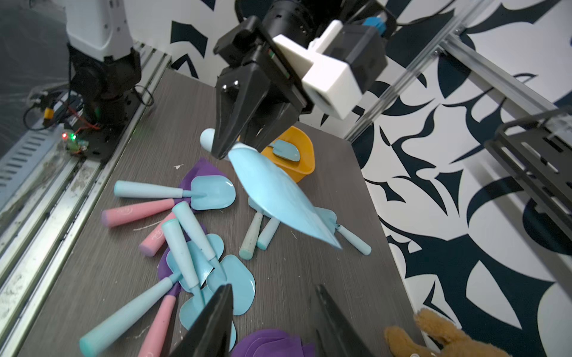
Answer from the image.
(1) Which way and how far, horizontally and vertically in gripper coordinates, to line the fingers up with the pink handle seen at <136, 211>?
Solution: Left 0.224 m, down 0.098 m.
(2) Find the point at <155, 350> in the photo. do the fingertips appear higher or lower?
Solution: Higher.
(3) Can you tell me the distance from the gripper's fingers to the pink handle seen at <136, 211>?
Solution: Roughly 0.317 m.
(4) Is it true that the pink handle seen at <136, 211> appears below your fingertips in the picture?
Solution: No.
